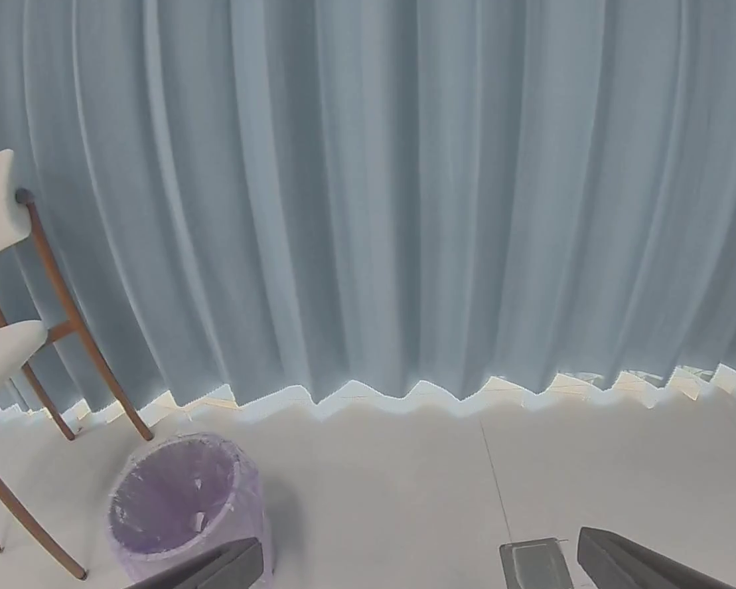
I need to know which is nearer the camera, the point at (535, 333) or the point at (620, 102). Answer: It's the point at (620, 102).
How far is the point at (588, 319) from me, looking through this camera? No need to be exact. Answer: Depth: 731 mm.
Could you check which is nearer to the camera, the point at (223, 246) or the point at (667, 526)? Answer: Going with the point at (667, 526).
